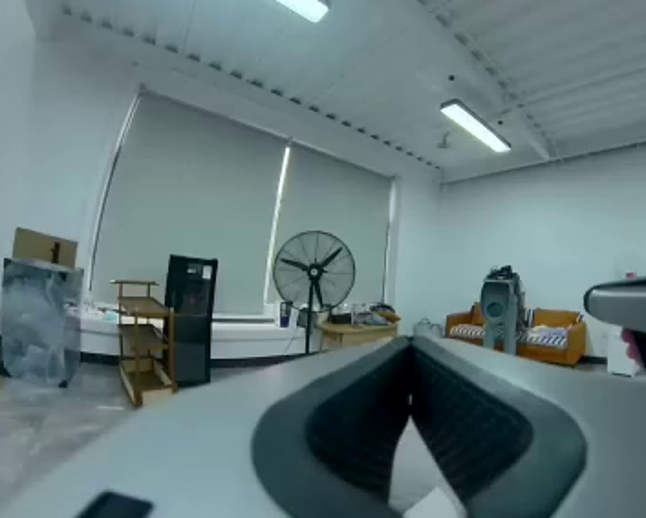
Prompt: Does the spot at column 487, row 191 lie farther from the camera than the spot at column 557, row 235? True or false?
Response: True.

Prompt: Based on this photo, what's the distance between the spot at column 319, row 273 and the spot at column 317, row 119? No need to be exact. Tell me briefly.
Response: Around 1.9 m.

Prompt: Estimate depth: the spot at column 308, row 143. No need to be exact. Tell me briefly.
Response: About 3.3 m.

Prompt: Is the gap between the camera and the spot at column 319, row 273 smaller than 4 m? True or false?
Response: True.

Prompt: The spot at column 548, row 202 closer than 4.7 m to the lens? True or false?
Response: True.

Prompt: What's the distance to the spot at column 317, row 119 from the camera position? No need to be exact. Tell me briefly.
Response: Roughly 3.1 m.

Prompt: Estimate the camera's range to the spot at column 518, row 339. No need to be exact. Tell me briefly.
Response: Somewhere near 2.6 m.

